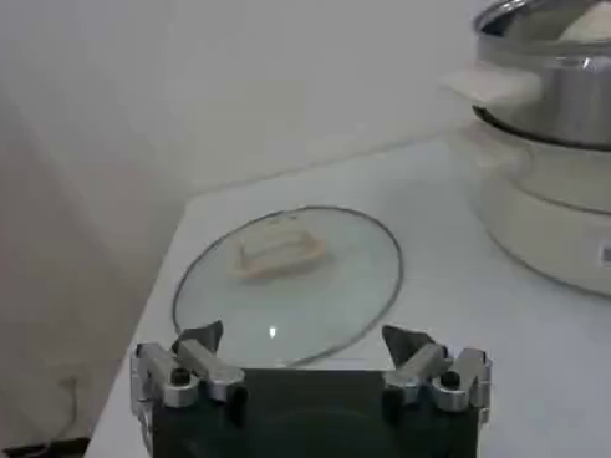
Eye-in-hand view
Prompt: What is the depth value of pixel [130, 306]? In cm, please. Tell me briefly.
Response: I'd estimate 93.8 cm.

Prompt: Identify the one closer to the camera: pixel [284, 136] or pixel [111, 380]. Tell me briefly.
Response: That's pixel [284, 136].

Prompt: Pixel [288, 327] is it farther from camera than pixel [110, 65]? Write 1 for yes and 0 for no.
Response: 0

